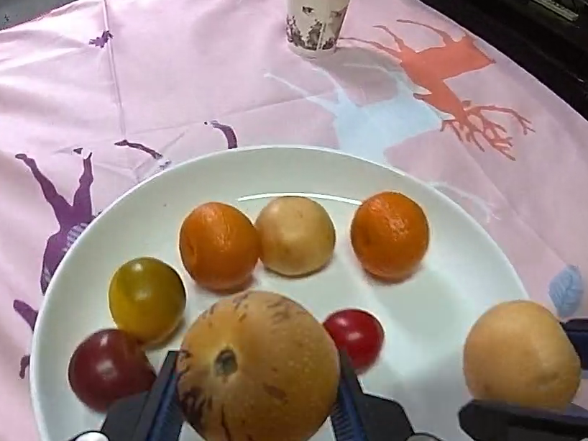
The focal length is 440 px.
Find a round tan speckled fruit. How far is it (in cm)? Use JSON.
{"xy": [259, 373], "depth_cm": 9.4}
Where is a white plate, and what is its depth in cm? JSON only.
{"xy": [464, 260], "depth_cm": 24.0}
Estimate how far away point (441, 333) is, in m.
0.23
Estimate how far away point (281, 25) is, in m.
0.46
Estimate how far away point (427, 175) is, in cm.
30.7
